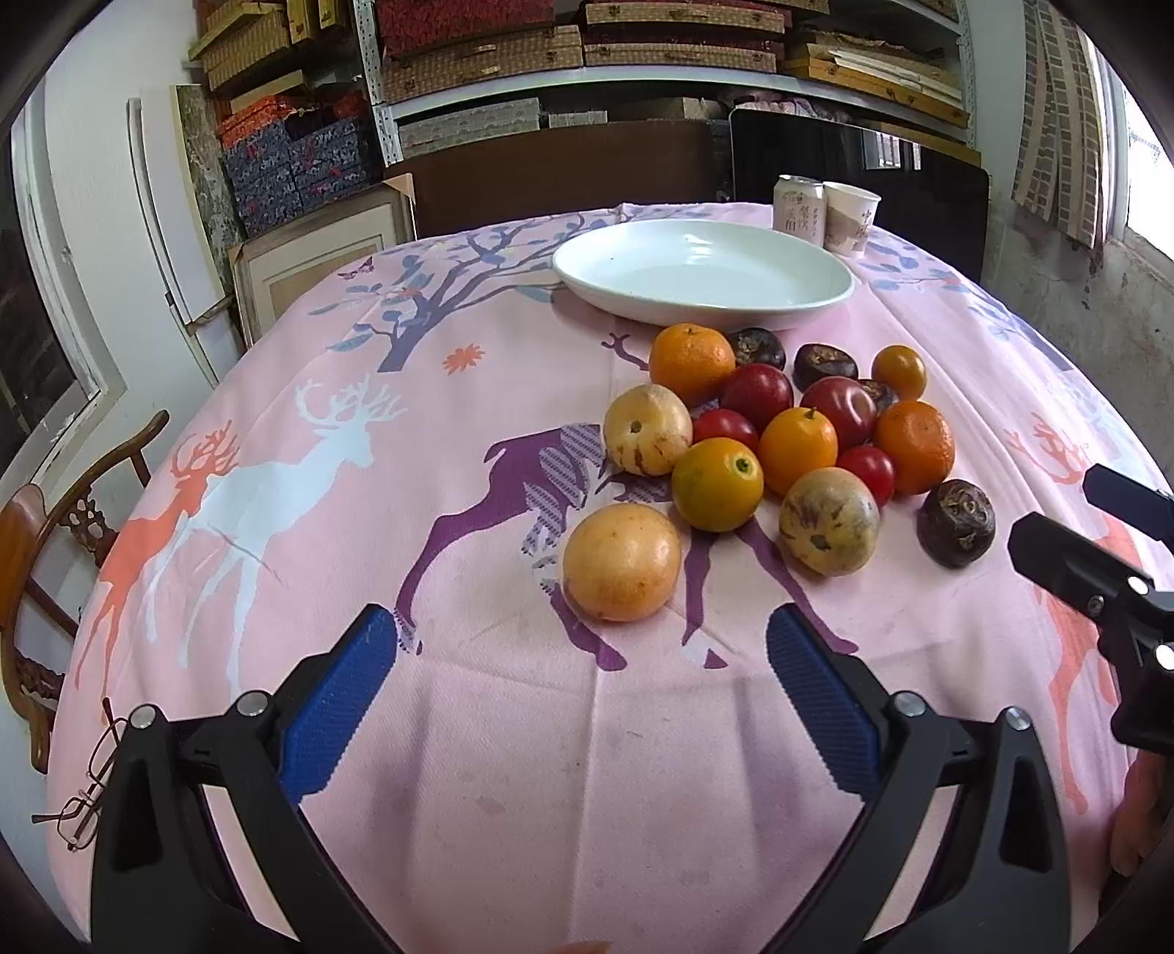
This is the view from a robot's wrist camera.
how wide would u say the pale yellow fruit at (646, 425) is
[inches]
1.6 in.

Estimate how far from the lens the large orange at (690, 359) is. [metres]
0.216 m.

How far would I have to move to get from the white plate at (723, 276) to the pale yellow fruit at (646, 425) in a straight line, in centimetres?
26.2 cm.

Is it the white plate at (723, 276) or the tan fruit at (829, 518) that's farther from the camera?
The white plate.

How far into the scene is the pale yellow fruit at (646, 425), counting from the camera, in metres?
0.192 m.

